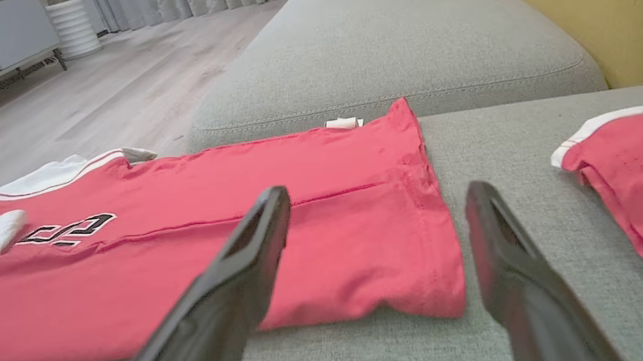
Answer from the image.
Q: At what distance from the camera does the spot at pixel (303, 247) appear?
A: Close to 0.231 m.
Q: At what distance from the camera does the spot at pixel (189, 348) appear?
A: Close to 0.070 m.
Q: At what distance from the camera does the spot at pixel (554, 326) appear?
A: Close to 0.066 m.
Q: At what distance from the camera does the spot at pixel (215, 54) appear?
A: Close to 2.350 m.
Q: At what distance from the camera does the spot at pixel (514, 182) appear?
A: Close to 0.242 m.
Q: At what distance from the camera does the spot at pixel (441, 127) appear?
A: Close to 0.335 m.
